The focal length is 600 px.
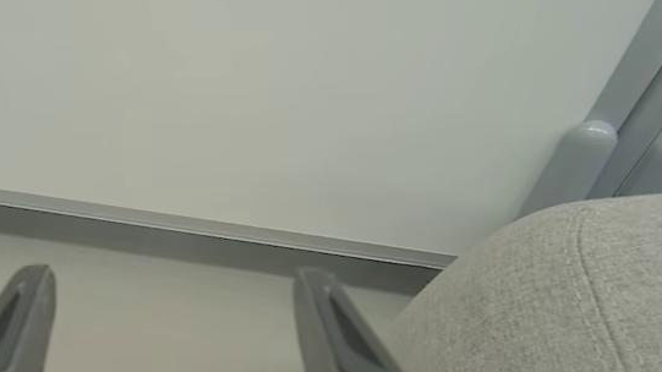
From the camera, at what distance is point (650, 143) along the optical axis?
55.2 centimetres

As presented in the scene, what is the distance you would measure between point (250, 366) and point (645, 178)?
0.355 m

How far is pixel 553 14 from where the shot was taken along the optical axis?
1.597ft

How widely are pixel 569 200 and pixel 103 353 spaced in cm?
41.8

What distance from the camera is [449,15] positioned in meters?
0.478

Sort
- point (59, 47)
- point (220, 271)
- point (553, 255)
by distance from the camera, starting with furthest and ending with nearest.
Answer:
point (220, 271)
point (59, 47)
point (553, 255)

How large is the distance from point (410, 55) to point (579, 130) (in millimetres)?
148

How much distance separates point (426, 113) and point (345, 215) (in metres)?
0.119

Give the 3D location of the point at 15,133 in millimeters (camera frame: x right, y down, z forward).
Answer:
(-280, -50, 498)

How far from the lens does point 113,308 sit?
55.1 centimetres

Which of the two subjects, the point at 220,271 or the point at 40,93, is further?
the point at 220,271

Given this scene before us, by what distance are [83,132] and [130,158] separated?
48mm

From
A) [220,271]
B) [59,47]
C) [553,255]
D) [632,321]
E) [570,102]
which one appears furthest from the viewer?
[220,271]

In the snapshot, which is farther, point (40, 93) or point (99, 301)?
point (99, 301)

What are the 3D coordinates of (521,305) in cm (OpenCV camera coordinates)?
(6.6, 4.4, 24.2)

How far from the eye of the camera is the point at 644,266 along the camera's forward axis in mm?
236

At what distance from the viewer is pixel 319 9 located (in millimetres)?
464

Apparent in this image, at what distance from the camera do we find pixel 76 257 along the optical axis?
23.26 inches

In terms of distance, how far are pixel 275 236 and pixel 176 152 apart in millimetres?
132

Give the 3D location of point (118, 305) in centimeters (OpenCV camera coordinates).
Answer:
(-20.3, 11.7, 55.5)

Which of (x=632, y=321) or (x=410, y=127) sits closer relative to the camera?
(x=632, y=321)

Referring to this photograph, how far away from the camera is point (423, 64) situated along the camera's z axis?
1.639 feet

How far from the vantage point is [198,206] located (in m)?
0.563
